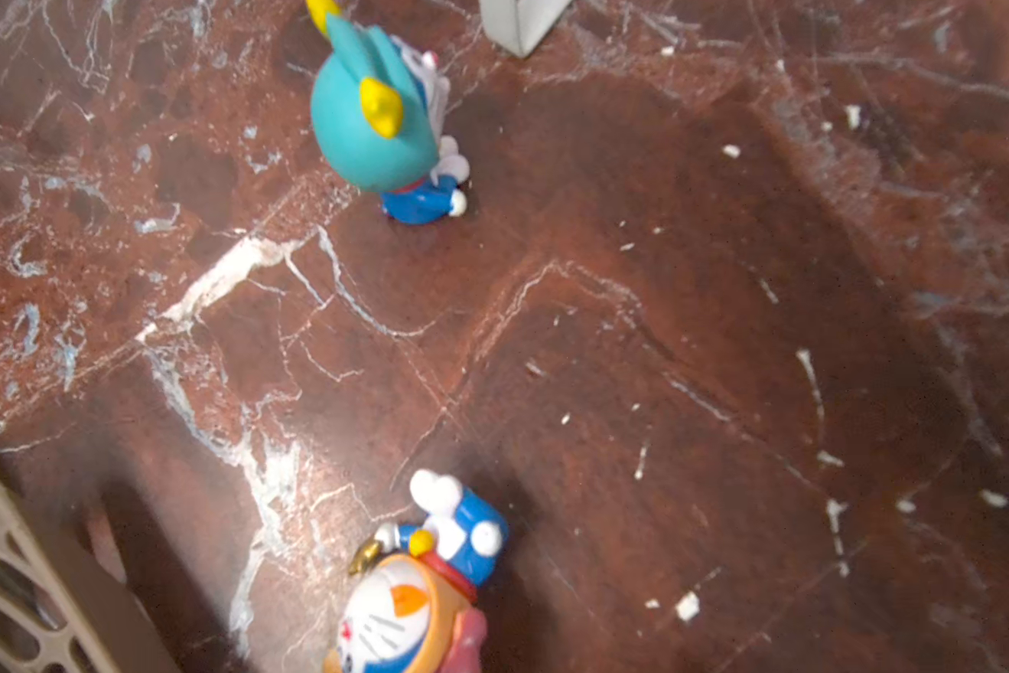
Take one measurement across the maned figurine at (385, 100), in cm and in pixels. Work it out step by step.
True size: about 3.0 cm
Endpoints: (311, 118), (449, 85)
Size in pixels = sqrt((449 - 311)^2 + (118 - 85)^2) = 142 px
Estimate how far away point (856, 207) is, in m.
0.113
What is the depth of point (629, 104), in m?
0.130
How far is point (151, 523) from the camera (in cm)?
13.9
